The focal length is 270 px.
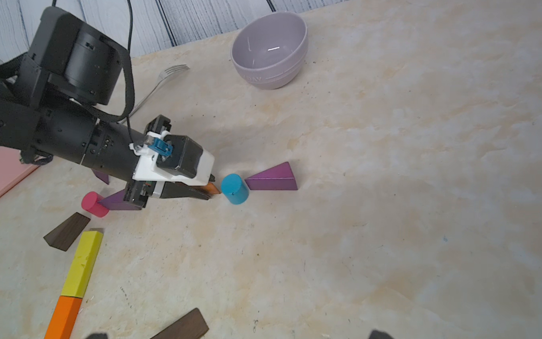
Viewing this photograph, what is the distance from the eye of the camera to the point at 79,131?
230mm

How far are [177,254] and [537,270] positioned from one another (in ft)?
1.18

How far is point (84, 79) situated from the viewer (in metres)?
0.21

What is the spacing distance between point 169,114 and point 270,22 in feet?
0.73

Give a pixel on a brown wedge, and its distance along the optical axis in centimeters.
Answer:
(177, 337), 27.2 centimeters

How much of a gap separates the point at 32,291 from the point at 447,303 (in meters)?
0.54

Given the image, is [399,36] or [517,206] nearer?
[517,206]

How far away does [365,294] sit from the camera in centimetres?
26.9

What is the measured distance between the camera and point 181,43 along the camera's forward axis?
24.13 inches

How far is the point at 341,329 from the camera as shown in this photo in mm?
258

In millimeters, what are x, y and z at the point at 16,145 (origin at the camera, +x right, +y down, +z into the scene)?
(-207, -18, 195)

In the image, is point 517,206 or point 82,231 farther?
point 82,231

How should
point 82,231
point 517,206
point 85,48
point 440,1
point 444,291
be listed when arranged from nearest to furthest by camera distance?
point 85,48 → point 444,291 → point 517,206 → point 82,231 → point 440,1

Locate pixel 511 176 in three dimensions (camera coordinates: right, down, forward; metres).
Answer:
(0.234, 0.008, 0.296)

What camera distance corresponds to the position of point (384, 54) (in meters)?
0.41

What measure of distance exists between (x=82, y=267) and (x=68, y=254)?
6.1 cm

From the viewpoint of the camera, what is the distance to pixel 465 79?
361 mm

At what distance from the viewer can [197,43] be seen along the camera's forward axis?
55.3 centimetres
